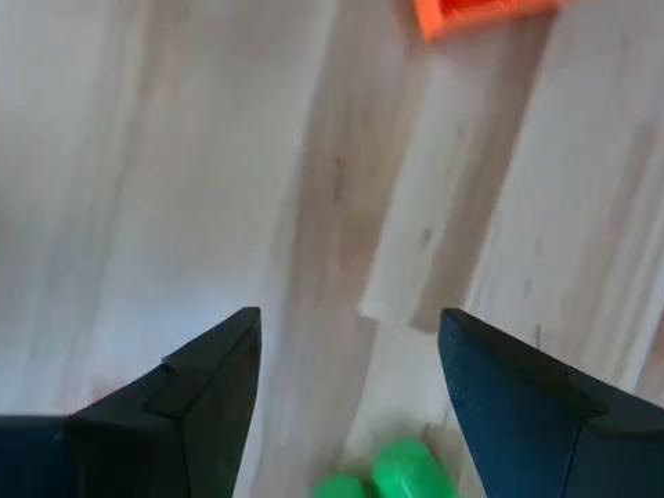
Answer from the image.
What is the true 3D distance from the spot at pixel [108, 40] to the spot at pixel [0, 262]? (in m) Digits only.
0.101

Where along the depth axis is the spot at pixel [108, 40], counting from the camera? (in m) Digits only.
0.176

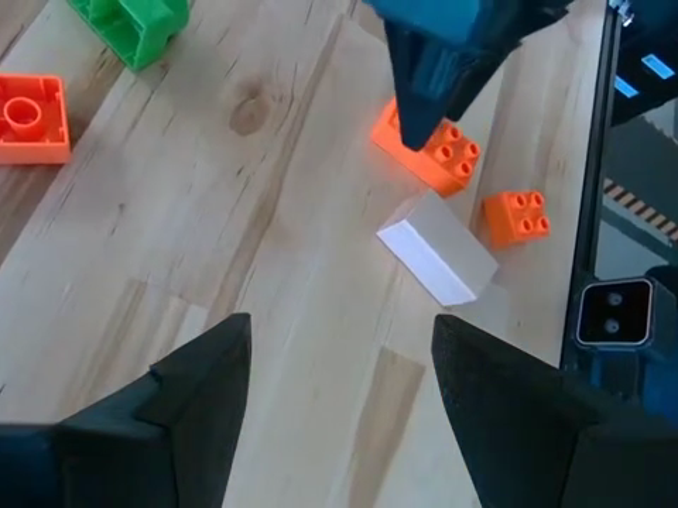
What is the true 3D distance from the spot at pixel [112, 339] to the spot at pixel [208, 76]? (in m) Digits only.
0.144

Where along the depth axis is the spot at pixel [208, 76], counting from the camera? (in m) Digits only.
0.241

